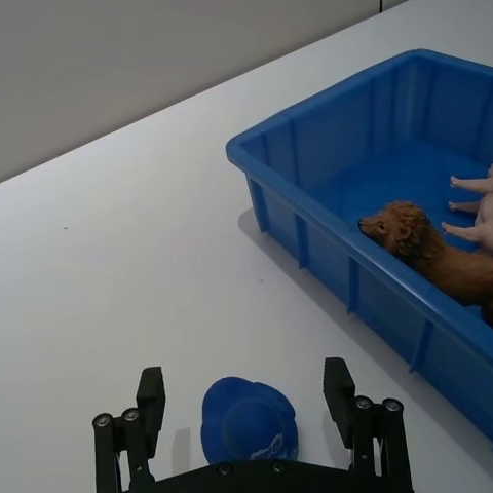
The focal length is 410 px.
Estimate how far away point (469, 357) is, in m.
0.156
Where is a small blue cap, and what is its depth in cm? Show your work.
Pixel: (248, 421)
Endpoints: (202, 421), (295, 416)
Size in the image = sqrt((295 - 202)^2 + (421 - 416)^2) = 93 px
Actual size: about 4.2 cm
Depth = focal length * actual size / size in the image = 410 * 4.2 / 93 = 18.5 cm
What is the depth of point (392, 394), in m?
0.203
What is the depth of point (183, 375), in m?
0.235
